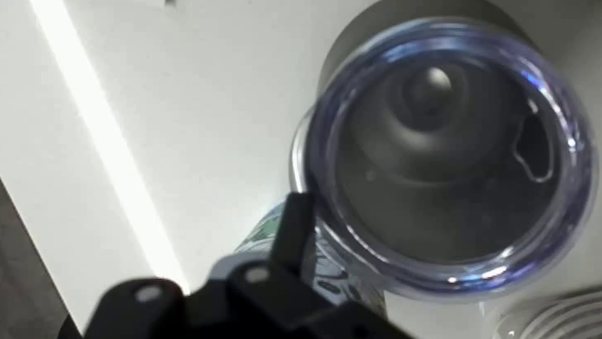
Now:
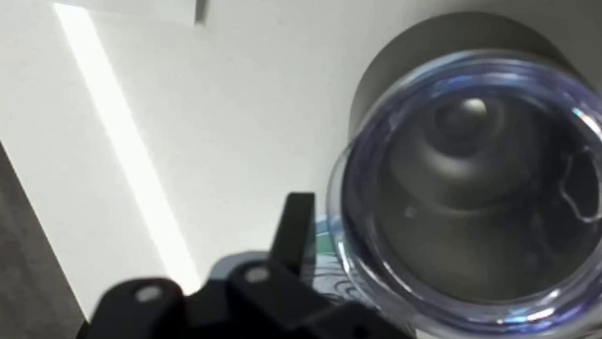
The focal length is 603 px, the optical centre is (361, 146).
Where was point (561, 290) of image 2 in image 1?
[514, 248]
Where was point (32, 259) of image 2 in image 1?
[12, 255]
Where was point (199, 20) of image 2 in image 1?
[169, 1]
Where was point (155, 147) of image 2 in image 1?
[128, 128]
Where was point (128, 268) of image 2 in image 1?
[109, 253]
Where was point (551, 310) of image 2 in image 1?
[504, 267]
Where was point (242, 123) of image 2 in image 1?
[214, 102]
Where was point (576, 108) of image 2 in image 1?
[524, 70]
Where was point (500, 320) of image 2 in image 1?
[456, 278]
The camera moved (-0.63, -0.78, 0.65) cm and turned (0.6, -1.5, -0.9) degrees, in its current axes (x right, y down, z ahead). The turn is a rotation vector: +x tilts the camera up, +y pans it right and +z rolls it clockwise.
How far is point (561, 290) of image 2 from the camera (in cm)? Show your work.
In image 1: (514, 248)
Lens distortion: small
Without the rotation = (514, 248) rotated by (-0.6, 1.5, 0.9) degrees = (530, 258)
Shift in y = 258 - 290 = -32 px
Pixels from centre = 258 - 146 = 112 px
Depth = (focal length * move down - pixels from centre * move ahead) / shift = (603 * (-0.78) - 112 * 0.65) / (-32) = (-470.34 - 72.8) / (-32) = -543.14 / (-32) = 17.0 cm
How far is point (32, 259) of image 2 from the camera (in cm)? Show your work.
In image 1: (12, 255)
Lens distortion: small
Without the rotation = (12, 255) rotated by (-0.6, 1.5, 0.9) degrees = (30, 255)
Shift in y = 255 - 259 = -4 px, too small to triangulate
Estimated depth: about 135.5 cm
